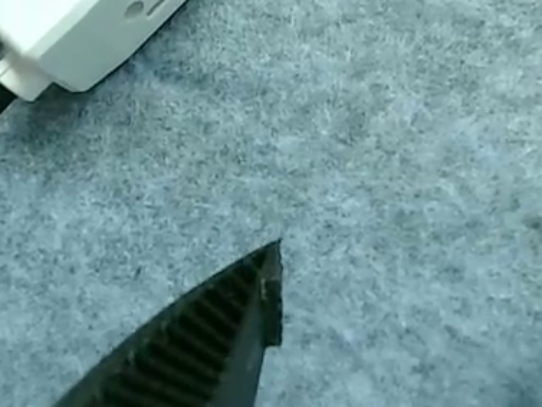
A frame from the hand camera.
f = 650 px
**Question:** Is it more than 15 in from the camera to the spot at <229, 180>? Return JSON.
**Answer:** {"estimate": false}

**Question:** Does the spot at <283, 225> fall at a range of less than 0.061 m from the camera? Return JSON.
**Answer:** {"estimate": false}

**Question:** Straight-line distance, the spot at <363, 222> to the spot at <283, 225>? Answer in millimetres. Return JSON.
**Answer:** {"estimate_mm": 18}

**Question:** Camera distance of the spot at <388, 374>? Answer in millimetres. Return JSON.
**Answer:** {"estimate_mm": 137}

